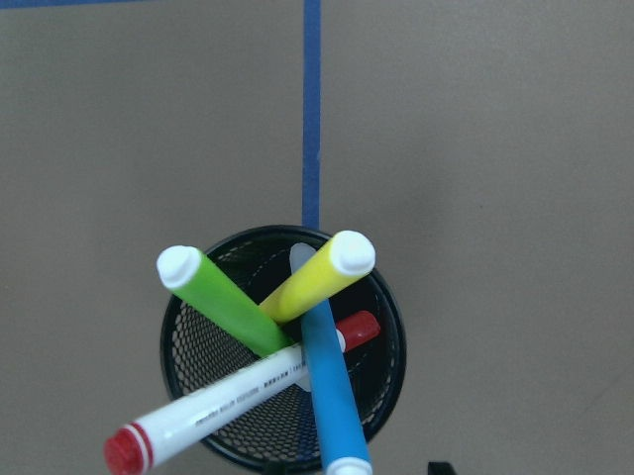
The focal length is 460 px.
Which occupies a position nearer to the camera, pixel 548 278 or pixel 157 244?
pixel 548 278

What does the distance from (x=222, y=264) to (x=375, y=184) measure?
0.364ft

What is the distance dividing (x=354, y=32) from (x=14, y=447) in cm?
32.0

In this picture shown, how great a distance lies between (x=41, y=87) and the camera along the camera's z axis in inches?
11.03

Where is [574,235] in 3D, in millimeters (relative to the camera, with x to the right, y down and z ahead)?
(139, 0, 247)

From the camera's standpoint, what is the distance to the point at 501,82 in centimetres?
25.4

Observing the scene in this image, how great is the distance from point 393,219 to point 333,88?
8.3 centimetres

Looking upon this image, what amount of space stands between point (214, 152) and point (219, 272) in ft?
0.416

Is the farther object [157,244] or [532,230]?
[157,244]

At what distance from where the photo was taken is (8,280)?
27.8 cm

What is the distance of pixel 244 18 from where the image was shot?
0.269m

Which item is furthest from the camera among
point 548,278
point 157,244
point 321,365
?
point 157,244

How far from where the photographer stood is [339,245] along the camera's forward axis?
14.6 centimetres

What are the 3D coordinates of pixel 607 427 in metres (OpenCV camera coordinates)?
(0.155, 0.103, 0.243)

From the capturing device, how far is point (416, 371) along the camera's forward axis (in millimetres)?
253

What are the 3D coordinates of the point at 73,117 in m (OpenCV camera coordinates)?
(-0.148, -0.072, 0.277)

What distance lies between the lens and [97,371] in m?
0.271

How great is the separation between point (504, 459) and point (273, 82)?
0.247 metres

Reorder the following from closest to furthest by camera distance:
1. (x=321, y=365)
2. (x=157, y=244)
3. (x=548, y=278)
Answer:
(x=321, y=365) → (x=548, y=278) → (x=157, y=244)

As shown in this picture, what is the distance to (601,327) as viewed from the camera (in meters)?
0.244

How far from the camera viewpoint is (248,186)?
26.5cm

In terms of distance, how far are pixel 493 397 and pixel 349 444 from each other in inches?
5.24

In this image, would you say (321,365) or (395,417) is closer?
(321,365)
